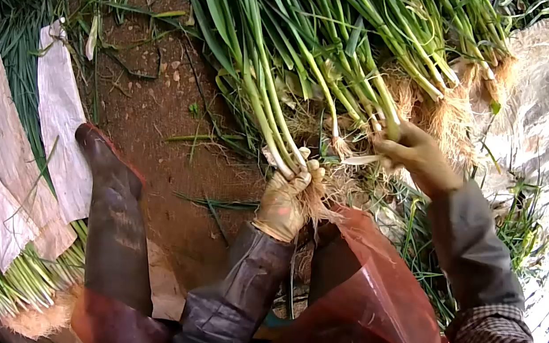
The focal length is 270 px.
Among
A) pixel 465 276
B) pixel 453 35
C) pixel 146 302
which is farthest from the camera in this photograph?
pixel 453 35

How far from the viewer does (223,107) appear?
1.767 ft

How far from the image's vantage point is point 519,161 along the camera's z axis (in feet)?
1.701

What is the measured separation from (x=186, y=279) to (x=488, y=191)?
0.832 metres

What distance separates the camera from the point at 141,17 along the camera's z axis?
483 millimetres

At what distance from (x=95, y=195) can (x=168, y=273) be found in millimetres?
304

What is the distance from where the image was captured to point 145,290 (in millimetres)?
417

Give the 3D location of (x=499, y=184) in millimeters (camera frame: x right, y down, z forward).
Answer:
(578, 51, 532)

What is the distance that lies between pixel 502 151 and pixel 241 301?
26.91 inches

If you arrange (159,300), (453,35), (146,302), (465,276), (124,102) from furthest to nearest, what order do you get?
1. (159,300)
2. (124,102)
3. (453,35)
4. (146,302)
5. (465,276)

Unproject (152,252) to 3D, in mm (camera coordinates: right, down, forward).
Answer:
(-324, 220, 651)

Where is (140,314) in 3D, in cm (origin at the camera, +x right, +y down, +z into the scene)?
(-21.2, 22.6, 34.6)

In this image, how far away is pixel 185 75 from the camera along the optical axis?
1.699ft

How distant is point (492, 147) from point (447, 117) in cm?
20.8

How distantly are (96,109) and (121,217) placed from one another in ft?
0.925

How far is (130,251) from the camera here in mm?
435

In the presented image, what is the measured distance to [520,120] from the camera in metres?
0.473

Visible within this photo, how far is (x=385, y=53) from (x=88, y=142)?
0.673m

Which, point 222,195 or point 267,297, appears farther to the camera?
point 222,195

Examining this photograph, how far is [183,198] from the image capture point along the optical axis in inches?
24.23

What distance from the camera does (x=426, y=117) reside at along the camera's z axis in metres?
0.489

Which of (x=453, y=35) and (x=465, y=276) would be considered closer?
(x=465, y=276)

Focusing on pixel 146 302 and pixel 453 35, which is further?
pixel 453 35
